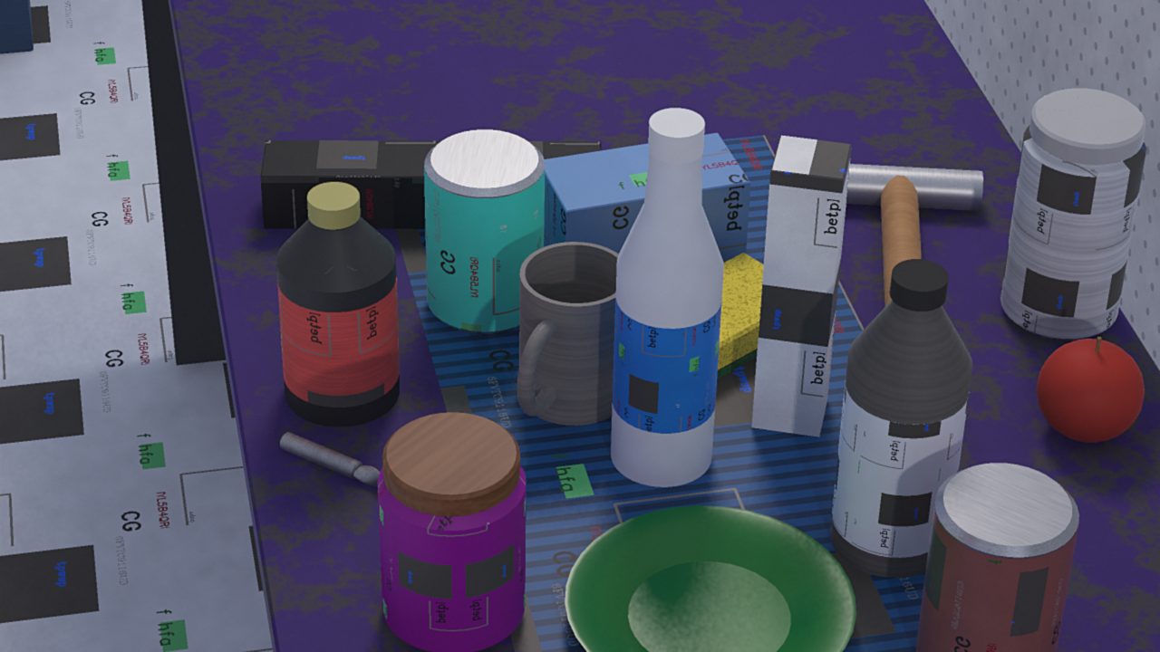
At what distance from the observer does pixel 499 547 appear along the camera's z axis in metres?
1.348

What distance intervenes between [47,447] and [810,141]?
136.2cm

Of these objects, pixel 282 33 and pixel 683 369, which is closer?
pixel 683 369

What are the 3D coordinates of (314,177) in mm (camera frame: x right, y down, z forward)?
(-174, -97, 1688)

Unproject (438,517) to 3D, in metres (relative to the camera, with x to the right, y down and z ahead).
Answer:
(-0.073, 0.099, 1.330)

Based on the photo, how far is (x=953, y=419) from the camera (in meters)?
1.389

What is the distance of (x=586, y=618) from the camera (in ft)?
4.573

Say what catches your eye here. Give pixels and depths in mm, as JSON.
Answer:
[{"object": "jar", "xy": [452, 532], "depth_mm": 1330}, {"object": "can", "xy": [481, 226], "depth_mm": 1568}]

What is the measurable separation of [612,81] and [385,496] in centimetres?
60.3

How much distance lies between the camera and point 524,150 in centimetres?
159.0

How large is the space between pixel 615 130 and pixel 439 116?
0.126 metres

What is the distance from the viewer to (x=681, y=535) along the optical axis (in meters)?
1.453

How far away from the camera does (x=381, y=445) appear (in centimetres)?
153.1

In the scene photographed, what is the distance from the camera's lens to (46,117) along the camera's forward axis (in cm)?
313.7

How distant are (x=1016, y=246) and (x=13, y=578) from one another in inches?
48.02

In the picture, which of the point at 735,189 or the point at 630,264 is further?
the point at 735,189

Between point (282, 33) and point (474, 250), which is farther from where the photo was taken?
point (282, 33)

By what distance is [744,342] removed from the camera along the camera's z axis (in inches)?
62.55
